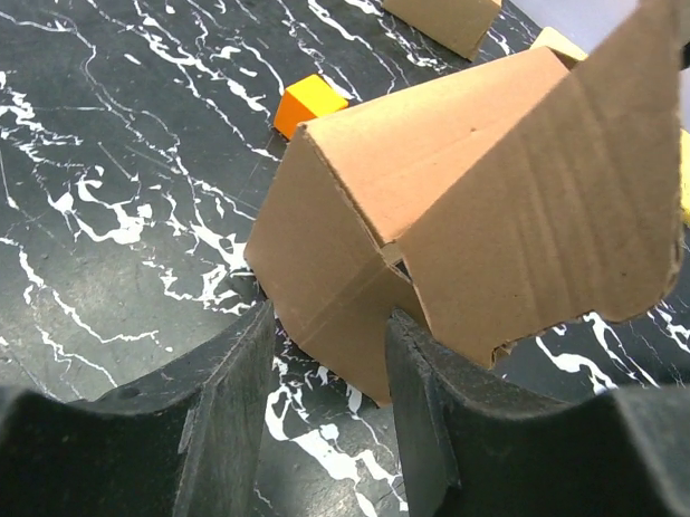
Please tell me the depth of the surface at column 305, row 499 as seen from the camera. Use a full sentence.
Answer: From where the picture was taken, the surface at column 305, row 499 is about 17.1 cm away.
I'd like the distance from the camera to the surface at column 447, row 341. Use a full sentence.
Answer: The surface at column 447, row 341 sits 13.5 cm from the camera.
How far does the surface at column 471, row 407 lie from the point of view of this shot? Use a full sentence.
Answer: The range from the camera to the surface at column 471, row 407 is 6.3 cm.
